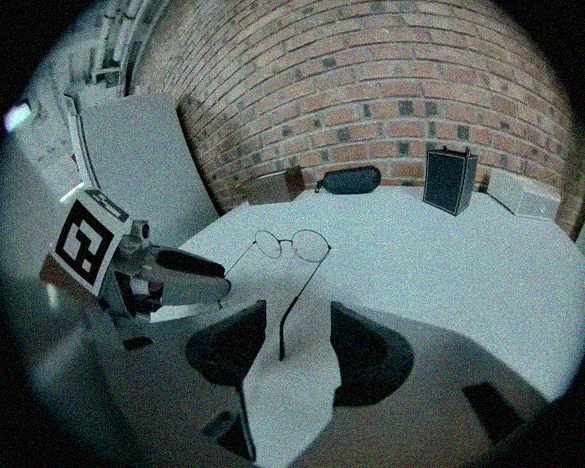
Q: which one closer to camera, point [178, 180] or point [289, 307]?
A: Point [289, 307]
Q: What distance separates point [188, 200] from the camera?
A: Roughly 62.2cm
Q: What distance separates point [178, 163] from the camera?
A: Roughly 54.2cm
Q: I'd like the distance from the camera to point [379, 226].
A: Roughly 22.6cm
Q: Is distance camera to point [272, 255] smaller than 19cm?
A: No
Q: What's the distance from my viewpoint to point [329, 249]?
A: Roughly 21.5cm
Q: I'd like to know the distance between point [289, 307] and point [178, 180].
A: Roughly 80.7cm
